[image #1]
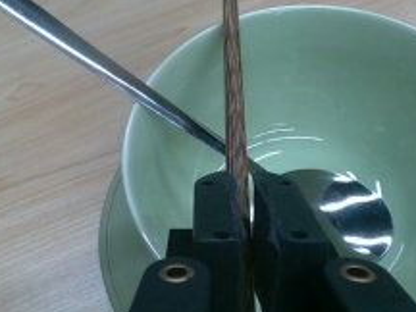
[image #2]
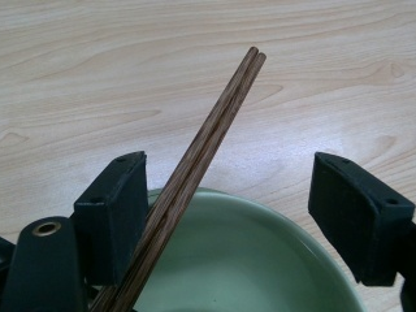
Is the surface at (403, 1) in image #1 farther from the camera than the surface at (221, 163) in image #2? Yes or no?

Yes

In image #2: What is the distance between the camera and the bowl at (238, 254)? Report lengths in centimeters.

13.4 cm

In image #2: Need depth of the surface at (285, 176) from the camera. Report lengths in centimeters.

19.4 cm

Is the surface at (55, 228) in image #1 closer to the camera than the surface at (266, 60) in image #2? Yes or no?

Yes

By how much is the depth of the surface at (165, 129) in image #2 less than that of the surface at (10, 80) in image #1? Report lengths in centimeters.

4.9 cm

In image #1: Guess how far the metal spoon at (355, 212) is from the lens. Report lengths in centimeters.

15.9 cm

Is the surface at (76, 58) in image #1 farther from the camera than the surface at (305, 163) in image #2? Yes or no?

No

